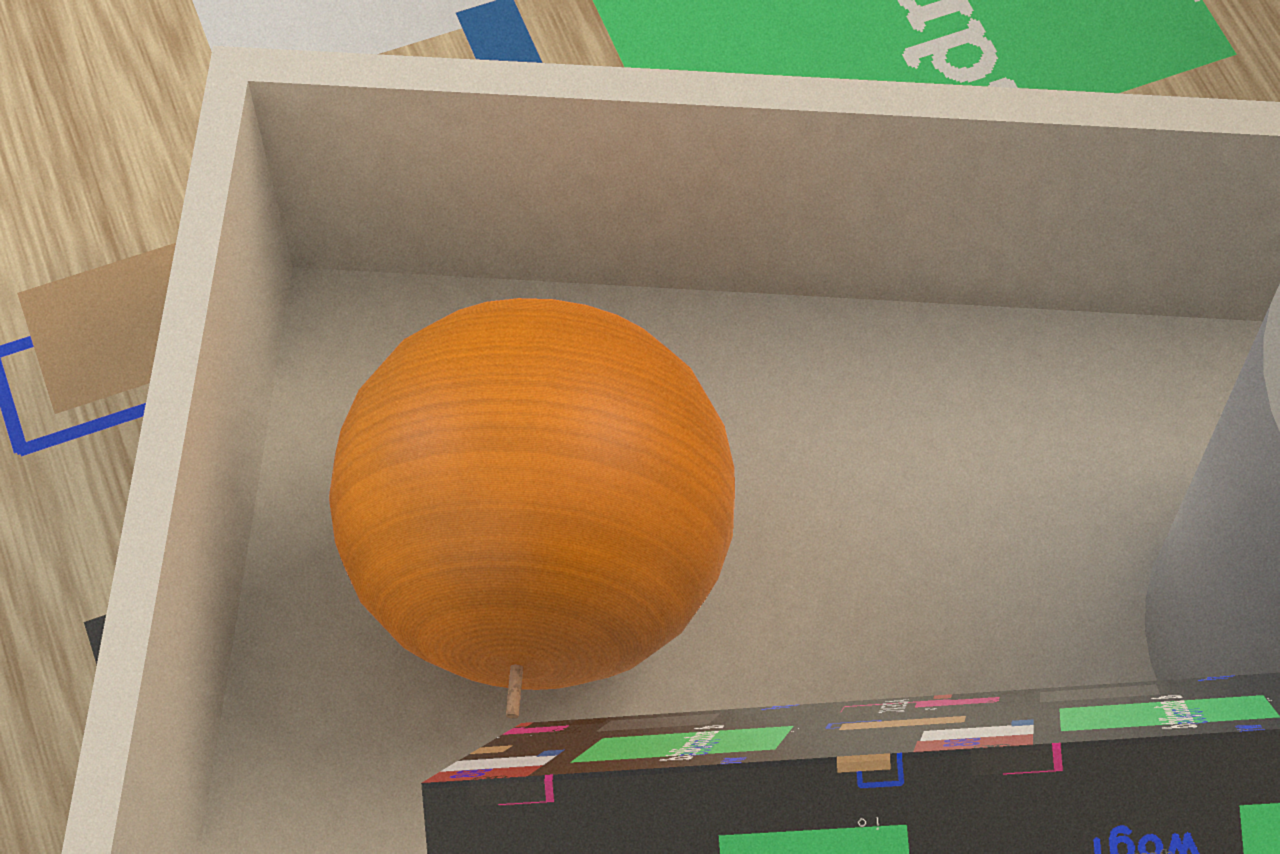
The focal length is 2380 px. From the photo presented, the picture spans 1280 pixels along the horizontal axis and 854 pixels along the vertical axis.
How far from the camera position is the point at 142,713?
1.412ft

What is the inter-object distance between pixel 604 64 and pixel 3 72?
0.148 meters

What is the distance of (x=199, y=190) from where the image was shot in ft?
1.569

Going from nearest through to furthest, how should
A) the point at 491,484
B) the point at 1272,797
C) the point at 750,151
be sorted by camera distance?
the point at 1272,797 → the point at 491,484 → the point at 750,151

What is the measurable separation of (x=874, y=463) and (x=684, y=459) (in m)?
0.088

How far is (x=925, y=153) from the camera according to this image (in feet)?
1.634

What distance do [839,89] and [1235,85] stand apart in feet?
0.461

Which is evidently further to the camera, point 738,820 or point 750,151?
point 750,151

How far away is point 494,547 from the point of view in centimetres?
44.2

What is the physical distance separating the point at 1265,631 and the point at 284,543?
0.209 metres

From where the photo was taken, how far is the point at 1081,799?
33.9cm

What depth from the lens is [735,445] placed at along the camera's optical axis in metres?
0.532

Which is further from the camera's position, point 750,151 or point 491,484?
point 750,151

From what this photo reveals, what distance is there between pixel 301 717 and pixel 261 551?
0.040 metres

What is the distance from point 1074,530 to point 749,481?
0.072 meters

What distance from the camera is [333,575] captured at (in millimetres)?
517

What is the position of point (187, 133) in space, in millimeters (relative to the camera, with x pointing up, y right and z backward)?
(71, -109, -576)

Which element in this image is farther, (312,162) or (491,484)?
(312,162)

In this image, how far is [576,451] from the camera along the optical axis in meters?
0.443

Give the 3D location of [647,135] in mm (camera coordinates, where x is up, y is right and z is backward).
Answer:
(61, 2, -499)

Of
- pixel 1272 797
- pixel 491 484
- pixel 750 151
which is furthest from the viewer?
pixel 750 151

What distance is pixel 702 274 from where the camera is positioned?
54.6 cm

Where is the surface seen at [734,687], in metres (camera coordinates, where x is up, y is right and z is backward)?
(-0.055, 0.020, -0.505)
